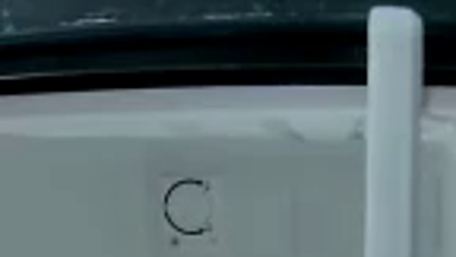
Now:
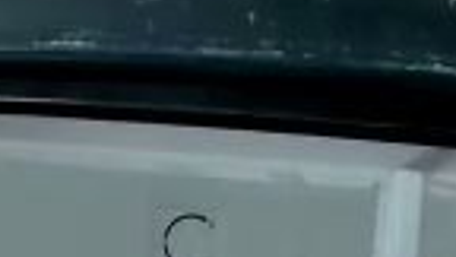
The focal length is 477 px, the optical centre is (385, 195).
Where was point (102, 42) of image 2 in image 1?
[123, 18]
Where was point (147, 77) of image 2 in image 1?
[161, 44]
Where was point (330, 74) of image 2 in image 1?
[311, 28]
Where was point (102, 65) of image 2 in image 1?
[123, 36]
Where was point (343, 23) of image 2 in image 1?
out of view
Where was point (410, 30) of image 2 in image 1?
out of view
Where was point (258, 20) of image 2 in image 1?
out of view
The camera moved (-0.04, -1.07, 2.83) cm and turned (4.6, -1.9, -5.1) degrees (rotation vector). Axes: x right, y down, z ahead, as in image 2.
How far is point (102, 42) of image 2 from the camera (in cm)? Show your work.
Match in image 1: (123, 18)
Lens distortion: too large to triangulate
Depth ≈ 9.8 cm
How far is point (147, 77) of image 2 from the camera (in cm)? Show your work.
Match in image 1: (161, 44)
Lens distortion: too large to triangulate
Depth ≈ 10.7 cm
